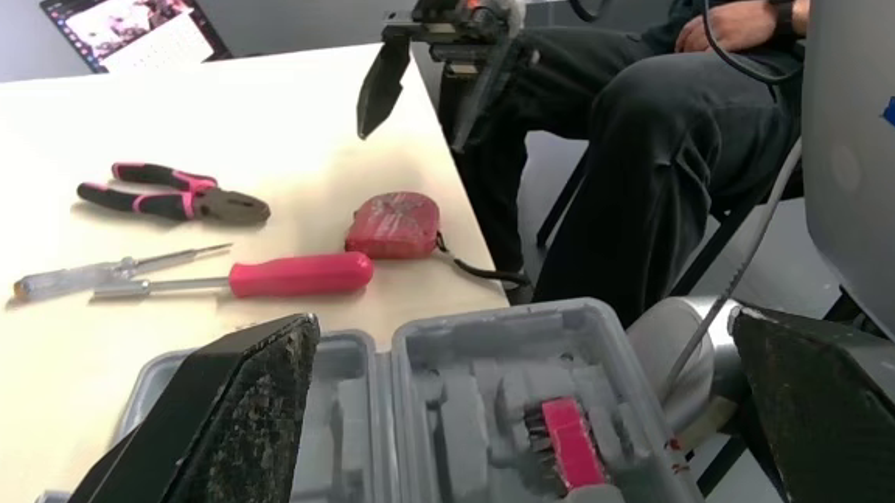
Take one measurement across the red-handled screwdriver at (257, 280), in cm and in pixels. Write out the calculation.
Physical size: about 17.0 cm
Endpoints: (94, 297), (373, 269)
Size in pixels = sqrt((373 - 94)^2 + (297 - 269)^2) = 280 px
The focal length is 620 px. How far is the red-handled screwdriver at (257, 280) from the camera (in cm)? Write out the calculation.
Distance from the camera = focal length * physical size / size in pixels = 620 * 17.0 / 280 = 37.6 cm
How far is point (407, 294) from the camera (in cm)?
36.3
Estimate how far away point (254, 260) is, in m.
0.392
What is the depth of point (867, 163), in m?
0.230
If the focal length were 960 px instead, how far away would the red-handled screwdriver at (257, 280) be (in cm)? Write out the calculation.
Distance from the camera = focal length * physical size / size in pixels = 960 * 17.0 / 280 = 58.3 cm
